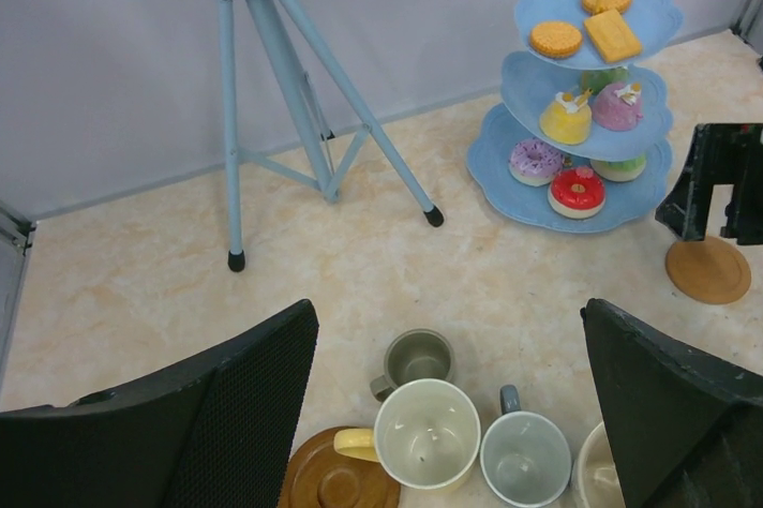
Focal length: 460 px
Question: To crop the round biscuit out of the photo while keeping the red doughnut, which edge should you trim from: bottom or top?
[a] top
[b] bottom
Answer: a

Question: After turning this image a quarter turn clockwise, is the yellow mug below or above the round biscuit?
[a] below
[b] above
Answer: b

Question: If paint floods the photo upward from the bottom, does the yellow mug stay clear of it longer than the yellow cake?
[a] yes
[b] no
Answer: b

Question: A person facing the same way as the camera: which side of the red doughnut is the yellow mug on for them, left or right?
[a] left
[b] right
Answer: a

